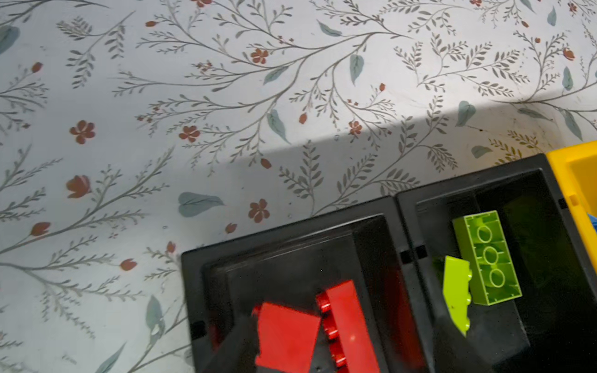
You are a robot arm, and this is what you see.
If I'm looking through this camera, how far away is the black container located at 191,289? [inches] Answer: 6.5 inches
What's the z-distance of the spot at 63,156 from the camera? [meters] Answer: 0.252 meters
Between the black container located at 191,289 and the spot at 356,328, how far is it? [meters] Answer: 0.106 meters
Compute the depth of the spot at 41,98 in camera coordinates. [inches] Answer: 10.2 inches
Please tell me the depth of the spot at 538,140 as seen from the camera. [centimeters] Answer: 28.6 centimeters
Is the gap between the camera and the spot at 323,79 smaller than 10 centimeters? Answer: No
